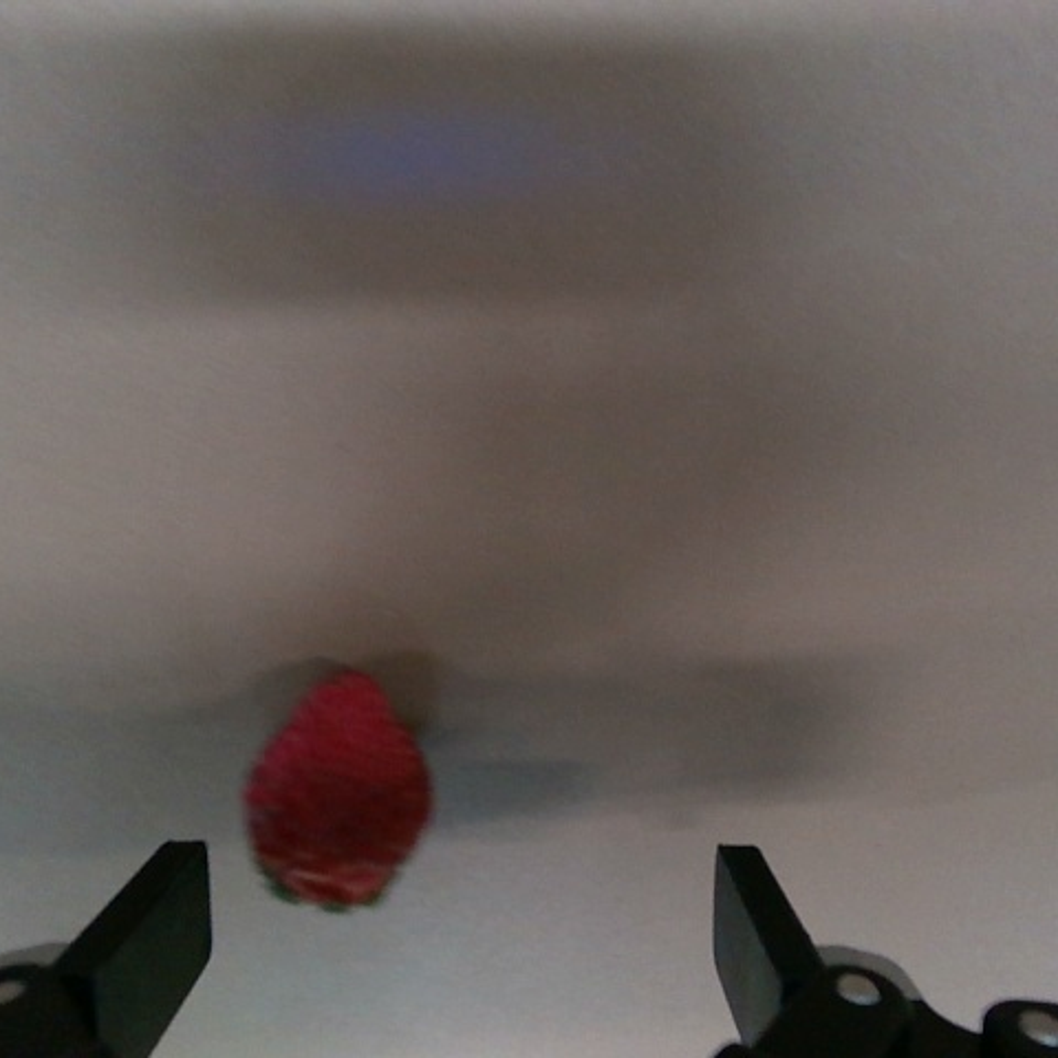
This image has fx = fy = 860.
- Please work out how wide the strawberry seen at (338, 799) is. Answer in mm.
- 31 millimetres
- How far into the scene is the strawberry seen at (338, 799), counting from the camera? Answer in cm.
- 14.2 centimetres
